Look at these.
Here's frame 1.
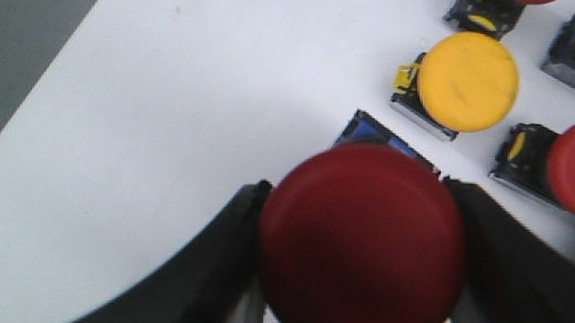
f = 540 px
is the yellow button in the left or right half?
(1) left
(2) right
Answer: (2) right
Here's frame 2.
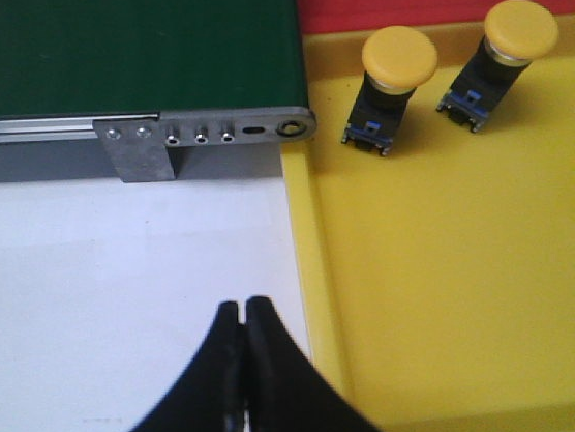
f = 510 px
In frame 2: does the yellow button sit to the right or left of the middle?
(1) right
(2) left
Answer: (1) right
